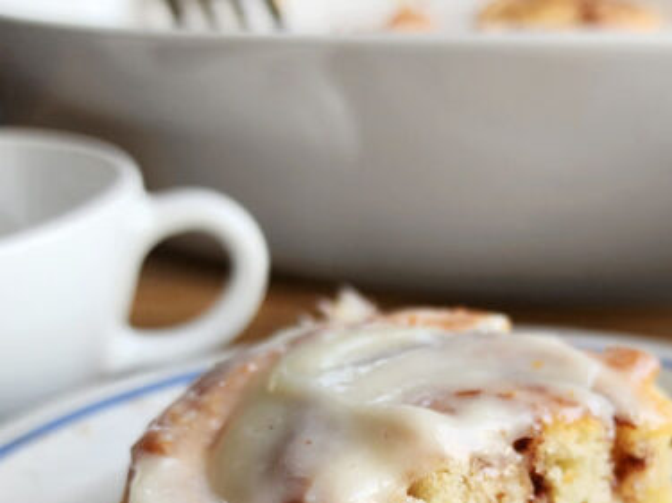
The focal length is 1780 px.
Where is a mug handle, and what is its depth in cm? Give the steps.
Pixel: (235, 290)
Edge pixels: (160, 362), (228, 197)
Apparent span = √((228 − 160)² + (362 − 197)²) = 178 px
Physical span ≈ 3.7 cm
Distance from the camera = focal length × physical span / apparent span = 1780 × 3.7 / 178 = 37.0 cm
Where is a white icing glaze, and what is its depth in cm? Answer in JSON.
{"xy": [366, 428], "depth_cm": 26.1}
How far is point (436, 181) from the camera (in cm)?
38.1
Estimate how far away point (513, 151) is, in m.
0.37
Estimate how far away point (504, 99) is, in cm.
35.9
